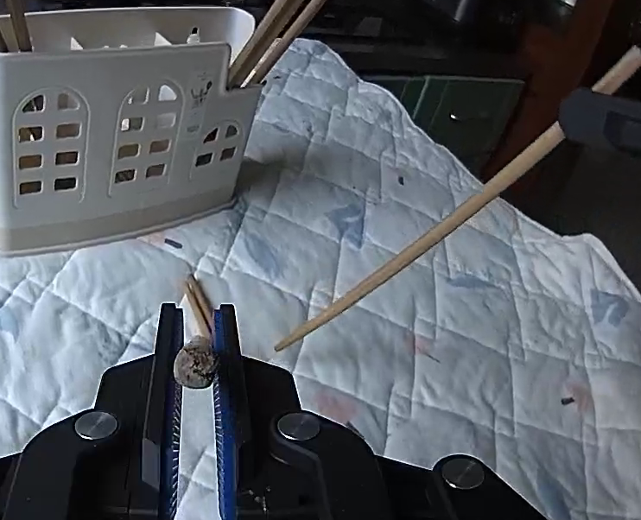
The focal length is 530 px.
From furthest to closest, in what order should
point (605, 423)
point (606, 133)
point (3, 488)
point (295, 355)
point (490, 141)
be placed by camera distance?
point (490, 141), point (605, 423), point (295, 355), point (606, 133), point (3, 488)

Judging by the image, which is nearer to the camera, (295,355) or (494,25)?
(295,355)

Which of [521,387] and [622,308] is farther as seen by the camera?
[622,308]

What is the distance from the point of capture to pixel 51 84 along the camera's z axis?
0.785 feet

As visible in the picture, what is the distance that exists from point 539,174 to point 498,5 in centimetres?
46.0

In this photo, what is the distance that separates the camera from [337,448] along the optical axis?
3.14 inches

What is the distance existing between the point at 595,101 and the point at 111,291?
27.7cm

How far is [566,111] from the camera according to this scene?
17.1cm

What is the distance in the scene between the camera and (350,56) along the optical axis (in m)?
0.867

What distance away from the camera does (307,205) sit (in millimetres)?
443

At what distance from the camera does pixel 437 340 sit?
0.374 m

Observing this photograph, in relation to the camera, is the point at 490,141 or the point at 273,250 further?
the point at 490,141

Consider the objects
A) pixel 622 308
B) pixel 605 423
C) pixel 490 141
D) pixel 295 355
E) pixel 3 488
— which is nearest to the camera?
pixel 3 488

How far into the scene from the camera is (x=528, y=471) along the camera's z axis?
0.308 m

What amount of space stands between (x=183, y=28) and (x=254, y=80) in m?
0.063

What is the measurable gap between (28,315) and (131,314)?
0.203ft

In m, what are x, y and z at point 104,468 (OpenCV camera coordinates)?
(-0.032, 0.034, 0.074)

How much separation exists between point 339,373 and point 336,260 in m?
0.107

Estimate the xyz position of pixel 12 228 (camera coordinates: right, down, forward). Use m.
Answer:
(-0.188, -0.016, 0.289)

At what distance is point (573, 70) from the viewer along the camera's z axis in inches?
45.32

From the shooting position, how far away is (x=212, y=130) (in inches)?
13.42

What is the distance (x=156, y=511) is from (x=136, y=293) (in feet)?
0.867

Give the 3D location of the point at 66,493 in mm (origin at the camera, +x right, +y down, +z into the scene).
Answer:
(-33, 34, 63)
